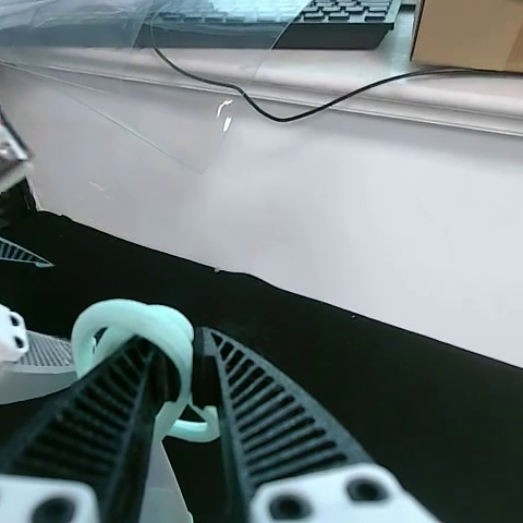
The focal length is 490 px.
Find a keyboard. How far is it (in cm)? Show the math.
Pixel: (298, 21)
Edge pixels: (155, 25), (393, 25)
Span in pixels = 393 − 155 = 238 px
Real span ≈ 20.1 cm
Distance = focal length × real span / span in pixels = 490 × 20.1 / 238 = 41.4 cm
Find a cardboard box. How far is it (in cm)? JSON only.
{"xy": [484, 32], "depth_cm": 30.1}
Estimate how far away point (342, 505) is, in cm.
7.3
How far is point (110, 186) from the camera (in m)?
0.660
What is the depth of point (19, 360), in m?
0.199
